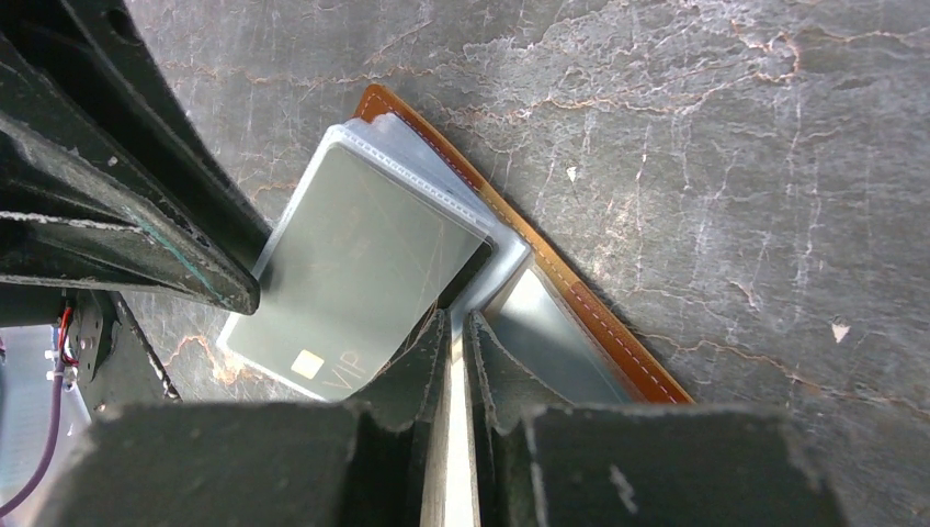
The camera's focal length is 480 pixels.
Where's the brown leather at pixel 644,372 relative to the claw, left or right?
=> right
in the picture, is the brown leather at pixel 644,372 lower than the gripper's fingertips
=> yes
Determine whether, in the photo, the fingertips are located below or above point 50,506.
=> above
